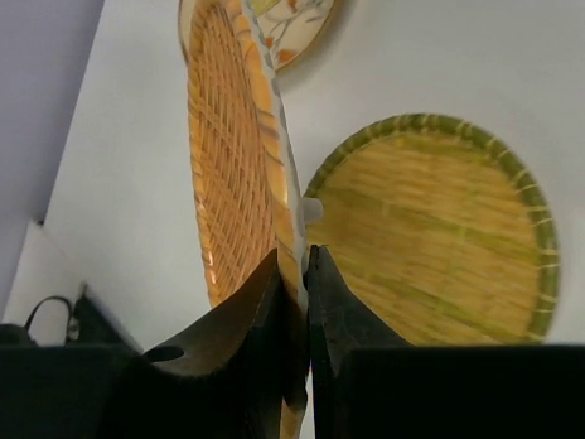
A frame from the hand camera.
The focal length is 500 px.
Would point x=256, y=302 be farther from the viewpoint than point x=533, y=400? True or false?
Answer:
True
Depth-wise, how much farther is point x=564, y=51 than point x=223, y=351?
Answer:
182 millimetres
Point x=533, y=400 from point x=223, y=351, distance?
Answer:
53 millimetres
